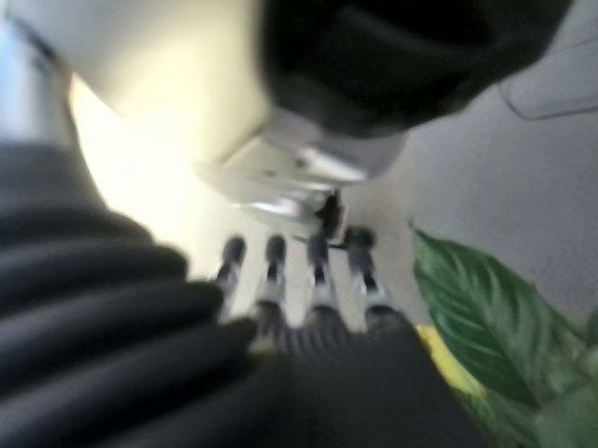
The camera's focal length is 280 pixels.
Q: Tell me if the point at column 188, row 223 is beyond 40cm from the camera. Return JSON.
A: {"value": true}
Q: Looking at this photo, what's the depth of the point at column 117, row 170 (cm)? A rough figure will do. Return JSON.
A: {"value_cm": 63}
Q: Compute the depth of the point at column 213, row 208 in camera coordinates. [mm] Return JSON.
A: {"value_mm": 636}
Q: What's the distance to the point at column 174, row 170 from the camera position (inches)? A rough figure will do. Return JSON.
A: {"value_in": 25}
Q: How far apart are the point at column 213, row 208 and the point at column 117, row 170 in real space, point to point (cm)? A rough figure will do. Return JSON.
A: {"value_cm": 23}
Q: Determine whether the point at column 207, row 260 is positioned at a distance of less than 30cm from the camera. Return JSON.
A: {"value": false}
